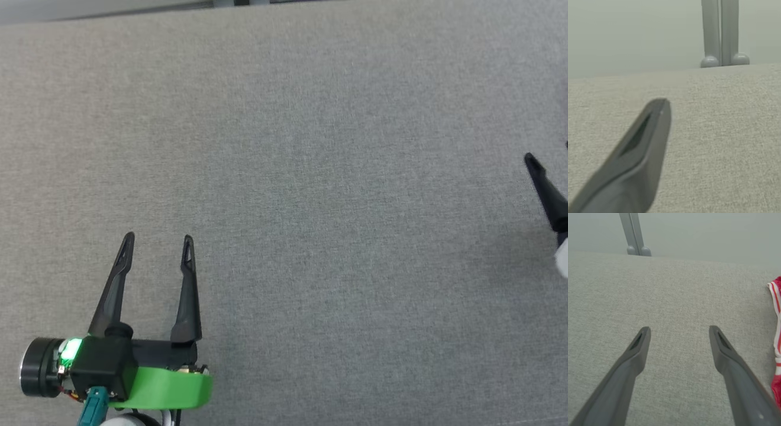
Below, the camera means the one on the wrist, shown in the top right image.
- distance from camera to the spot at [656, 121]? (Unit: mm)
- 96 mm, roughly.
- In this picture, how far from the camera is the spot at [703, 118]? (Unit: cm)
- 32.0 cm.
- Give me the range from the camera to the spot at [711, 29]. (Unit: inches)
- Looks like 28.3 in.
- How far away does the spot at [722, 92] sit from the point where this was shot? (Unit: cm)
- Around 35.9 cm.
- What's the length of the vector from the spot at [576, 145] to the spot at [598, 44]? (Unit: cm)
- roughly 45.6 cm
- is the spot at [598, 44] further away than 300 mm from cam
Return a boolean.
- true
